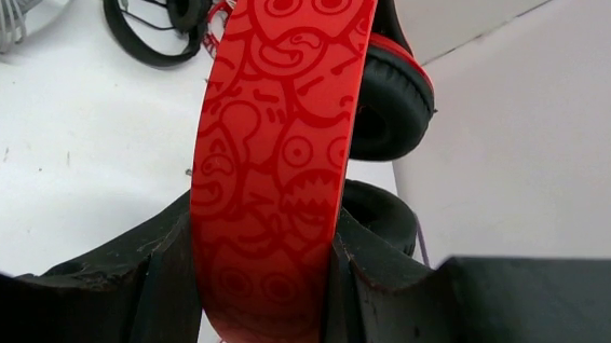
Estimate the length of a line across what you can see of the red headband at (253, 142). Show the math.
Real size ~ 3.6 cm
Edges: (199, 133), (346, 159)
Size in pixels = sqrt((346 - 199)**2 + (159 - 133)**2) = 149 px
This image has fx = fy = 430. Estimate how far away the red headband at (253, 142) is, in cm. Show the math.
Distance = focal length * real size / size in pixels = 430 * 3.6 / 149 = 10.4 cm
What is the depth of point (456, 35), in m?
0.930
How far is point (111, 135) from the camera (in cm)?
55.1
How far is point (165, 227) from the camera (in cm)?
10.1
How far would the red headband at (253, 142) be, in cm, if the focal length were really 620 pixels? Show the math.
Distance = focal length * real size / size in pixels = 620 * 3.6 / 149 = 15.0 cm
